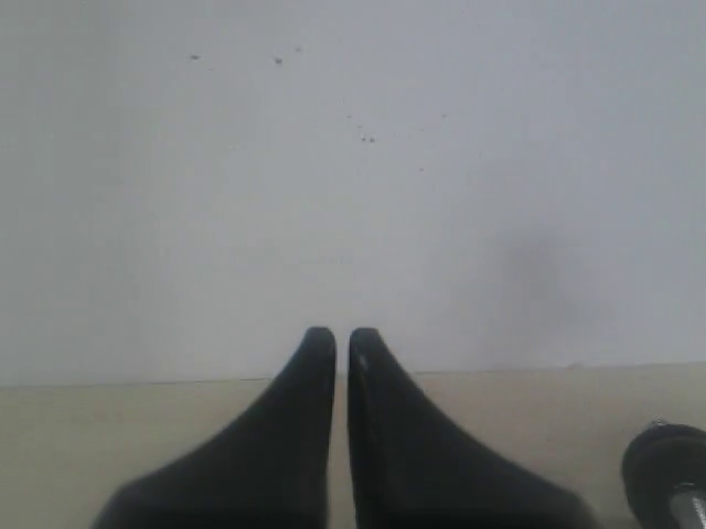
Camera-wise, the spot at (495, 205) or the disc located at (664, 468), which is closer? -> the disc located at (664, 468)
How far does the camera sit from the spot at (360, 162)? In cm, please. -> Looks like 65.7 centimeters.
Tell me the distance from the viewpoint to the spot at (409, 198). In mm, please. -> 669 millimeters, roughly.
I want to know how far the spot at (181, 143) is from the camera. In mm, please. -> Around 640 millimeters.
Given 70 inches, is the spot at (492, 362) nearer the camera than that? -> yes
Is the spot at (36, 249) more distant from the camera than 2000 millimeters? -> no
